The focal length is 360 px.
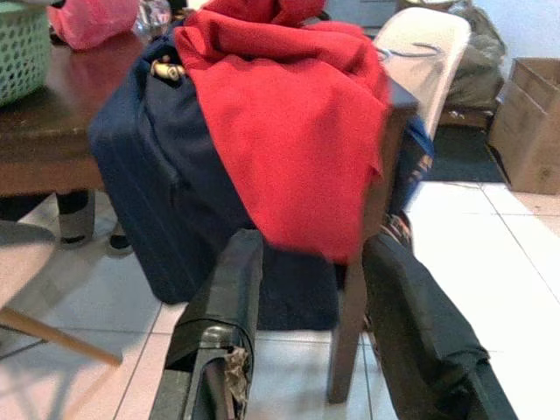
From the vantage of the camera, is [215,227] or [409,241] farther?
[409,241]

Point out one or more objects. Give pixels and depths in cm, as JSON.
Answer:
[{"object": "dark chair", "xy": [350, 325], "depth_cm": 59.5}]

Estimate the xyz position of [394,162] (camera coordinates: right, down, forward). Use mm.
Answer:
(128, -46, 398)

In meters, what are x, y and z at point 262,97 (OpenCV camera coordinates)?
(-0.014, -0.092, 0.312)

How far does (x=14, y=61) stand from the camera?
0.358 meters

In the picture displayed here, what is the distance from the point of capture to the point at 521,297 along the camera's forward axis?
1.017m

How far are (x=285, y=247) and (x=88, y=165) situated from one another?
0.220 m

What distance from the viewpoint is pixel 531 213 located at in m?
1.323

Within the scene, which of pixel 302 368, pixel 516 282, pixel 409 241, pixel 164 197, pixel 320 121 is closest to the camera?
pixel 320 121

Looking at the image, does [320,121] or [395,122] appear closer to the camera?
[320,121]

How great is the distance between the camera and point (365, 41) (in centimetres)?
34.8

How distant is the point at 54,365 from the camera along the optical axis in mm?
883

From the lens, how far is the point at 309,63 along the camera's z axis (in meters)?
0.331

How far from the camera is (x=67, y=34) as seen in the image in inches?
23.62

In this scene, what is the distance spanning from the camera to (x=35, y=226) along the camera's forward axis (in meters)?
0.683

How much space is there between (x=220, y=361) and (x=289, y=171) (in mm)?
251

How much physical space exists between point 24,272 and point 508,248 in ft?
4.305

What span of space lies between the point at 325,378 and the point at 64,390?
0.610 metres
